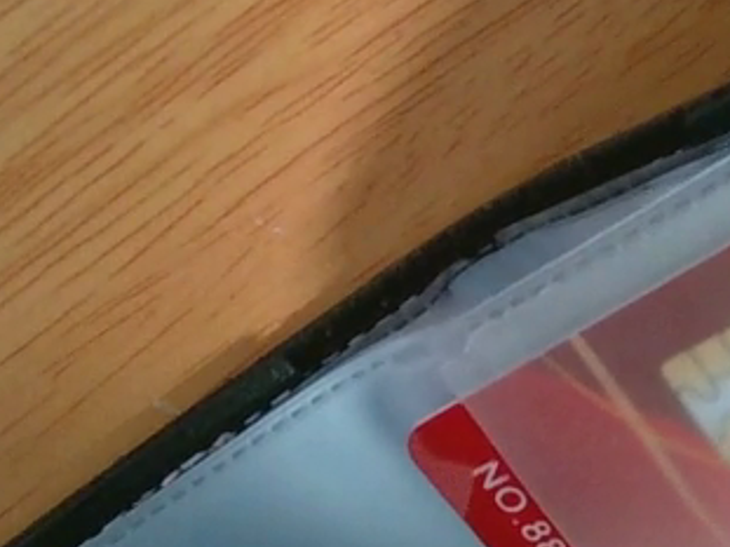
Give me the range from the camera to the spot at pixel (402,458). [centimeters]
8.6 cm.
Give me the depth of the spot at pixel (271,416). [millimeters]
It's roughly 85 mm from the lens.
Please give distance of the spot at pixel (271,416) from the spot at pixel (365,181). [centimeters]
Roughly 2.3 cm.
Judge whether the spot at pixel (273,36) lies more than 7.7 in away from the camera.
nope
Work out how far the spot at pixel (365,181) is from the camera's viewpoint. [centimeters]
Around 8.5 cm.
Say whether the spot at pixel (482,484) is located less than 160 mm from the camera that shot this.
yep
